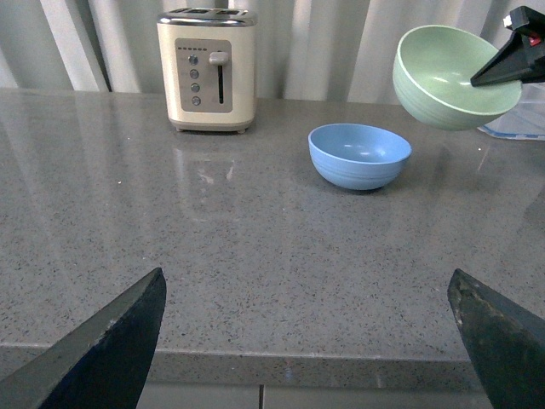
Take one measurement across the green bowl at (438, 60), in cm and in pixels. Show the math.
Actual size ≈ 14.1 cm
Edge pixels: (395, 59), (516, 102)
Apparent size = √((516 - 395)² + (102 - 59)²) = 128 px
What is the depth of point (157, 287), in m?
0.09
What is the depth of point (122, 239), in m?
0.34
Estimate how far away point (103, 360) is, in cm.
6.9
